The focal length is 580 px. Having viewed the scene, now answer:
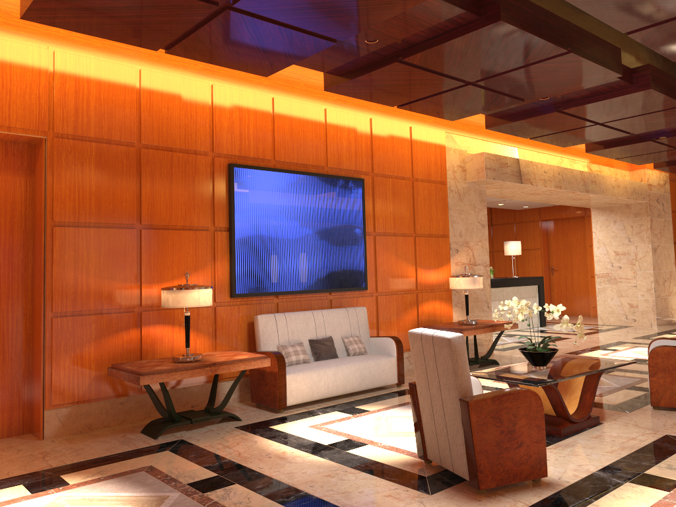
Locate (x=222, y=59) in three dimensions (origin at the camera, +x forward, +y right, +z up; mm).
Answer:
(5187, -1022, 1516)

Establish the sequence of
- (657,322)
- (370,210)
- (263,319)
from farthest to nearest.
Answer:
1. (657,322)
2. (370,210)
3. (263,319)

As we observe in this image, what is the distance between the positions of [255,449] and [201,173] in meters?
2.92

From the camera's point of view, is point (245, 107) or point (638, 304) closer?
point (245, 107)

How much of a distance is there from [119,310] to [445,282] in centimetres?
482

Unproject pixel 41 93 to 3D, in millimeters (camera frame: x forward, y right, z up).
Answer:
(5187, -2631, 1212)

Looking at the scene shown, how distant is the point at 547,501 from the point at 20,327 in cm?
454

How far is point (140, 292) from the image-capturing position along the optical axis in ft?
18.6

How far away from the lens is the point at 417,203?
839cm

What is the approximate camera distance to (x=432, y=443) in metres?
3.97

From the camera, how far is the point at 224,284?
6248mm

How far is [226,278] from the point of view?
6272 millimetres

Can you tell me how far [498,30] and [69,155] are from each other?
3890 millimetres

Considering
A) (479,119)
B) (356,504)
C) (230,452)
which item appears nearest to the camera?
(356,504)

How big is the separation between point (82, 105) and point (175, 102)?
3.10ft

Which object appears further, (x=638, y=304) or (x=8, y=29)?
(x=638, y=304)

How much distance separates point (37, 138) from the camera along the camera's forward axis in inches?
206

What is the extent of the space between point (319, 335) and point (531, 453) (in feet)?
10.9

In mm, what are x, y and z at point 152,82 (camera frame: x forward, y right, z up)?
(5887, -1864, 1489)

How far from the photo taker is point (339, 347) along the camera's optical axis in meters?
6.80

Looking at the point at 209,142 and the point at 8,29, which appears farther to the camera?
the point at 209,142

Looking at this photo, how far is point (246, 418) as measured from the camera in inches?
220

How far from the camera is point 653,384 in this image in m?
5.44
